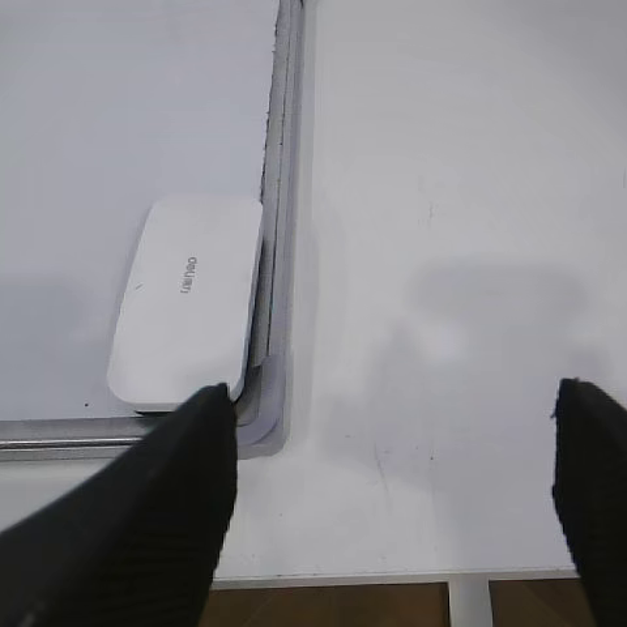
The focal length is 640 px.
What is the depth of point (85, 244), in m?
0.383
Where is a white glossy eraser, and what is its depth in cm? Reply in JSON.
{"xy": [183, 327], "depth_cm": 31.0}
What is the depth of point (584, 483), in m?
0.105
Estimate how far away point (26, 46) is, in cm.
49.4
